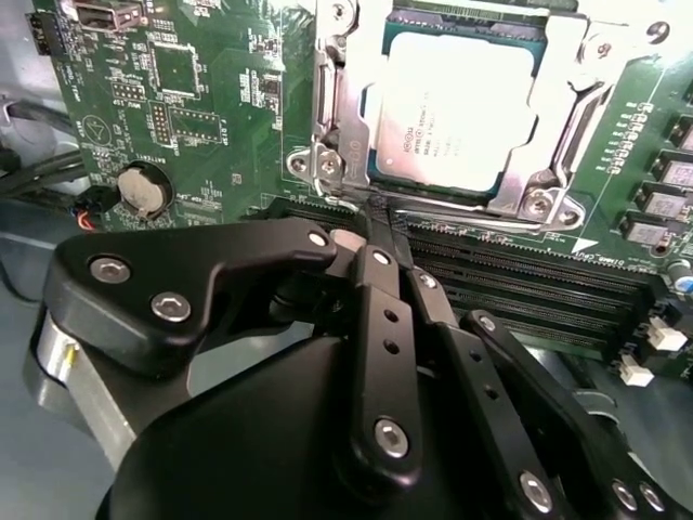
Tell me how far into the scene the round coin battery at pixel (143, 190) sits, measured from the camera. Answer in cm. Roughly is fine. 17 cm
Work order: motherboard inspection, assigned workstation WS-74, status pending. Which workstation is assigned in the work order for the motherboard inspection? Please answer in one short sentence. The assigned workstation is WS-74.
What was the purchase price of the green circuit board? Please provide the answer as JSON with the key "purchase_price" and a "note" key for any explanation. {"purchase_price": null, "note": "The purchase price cannot be determined from the photo."}
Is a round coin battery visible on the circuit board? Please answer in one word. Yes
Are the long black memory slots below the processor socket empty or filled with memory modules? They appear empty.
